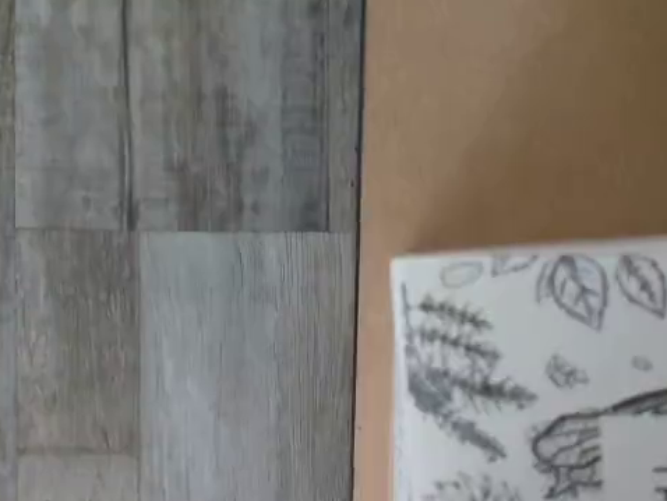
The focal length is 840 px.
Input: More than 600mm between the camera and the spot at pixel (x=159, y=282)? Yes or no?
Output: No
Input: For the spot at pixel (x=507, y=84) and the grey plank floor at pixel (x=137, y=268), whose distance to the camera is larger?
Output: The grey plank floor at pixel (x=137, y=268) sits farther back.
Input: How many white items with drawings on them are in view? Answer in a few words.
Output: Just one
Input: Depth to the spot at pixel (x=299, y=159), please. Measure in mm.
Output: That's 366mm.
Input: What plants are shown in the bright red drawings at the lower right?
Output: The drawings of leaves and fern-like sprigs there are dark grey or black, not bright red.
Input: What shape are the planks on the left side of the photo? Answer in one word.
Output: Rectangular
